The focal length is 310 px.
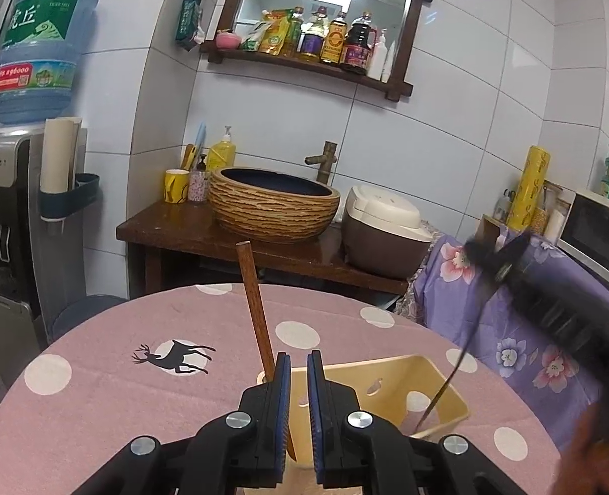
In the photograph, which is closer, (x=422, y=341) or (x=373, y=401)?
(x=373, y=401)

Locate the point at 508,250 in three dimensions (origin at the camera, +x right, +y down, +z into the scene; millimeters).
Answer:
(106, -1, 135)

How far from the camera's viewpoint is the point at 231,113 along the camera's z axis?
1043 millimetres

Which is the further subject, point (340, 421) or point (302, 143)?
point (302, 143)

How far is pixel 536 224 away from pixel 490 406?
920 mm

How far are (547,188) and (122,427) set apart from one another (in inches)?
56.04

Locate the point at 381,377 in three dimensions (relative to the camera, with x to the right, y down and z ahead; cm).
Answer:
(6.1, 10.0, 22.0)

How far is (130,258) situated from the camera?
0.811m

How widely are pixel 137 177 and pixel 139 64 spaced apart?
12.77 inches

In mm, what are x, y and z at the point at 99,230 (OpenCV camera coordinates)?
(-602, -67, 766)

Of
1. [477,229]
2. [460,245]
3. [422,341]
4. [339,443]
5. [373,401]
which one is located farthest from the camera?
[477,229]

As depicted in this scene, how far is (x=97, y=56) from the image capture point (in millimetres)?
581

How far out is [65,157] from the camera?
1.630 feet

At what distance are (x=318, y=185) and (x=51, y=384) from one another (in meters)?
0.893

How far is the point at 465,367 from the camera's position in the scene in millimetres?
477

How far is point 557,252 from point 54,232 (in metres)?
1.458

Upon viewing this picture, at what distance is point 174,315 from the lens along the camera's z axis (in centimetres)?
43.6

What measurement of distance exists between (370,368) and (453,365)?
36.6cm

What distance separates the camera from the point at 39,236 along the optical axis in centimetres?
54.7

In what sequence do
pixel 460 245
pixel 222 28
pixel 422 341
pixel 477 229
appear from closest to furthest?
pixel 422 341 → pixel 460 245 → pixel 222 28 → pixel 477 229

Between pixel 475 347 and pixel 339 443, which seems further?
pixel 475 347

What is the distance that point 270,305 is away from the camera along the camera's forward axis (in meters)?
0.528

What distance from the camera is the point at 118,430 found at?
0.759 ft
